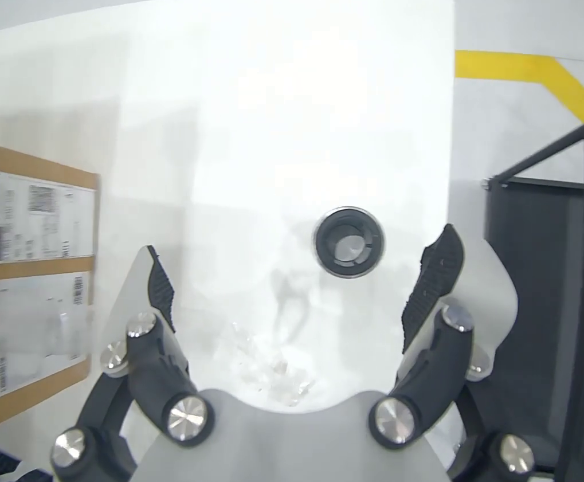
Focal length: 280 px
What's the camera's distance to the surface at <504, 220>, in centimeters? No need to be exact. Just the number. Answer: 77
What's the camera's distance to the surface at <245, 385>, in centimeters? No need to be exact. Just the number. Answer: 28
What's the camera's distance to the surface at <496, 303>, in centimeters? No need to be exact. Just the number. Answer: 8
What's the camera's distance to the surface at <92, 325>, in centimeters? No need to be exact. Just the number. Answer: 31
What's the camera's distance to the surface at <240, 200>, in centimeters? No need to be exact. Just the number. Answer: 28
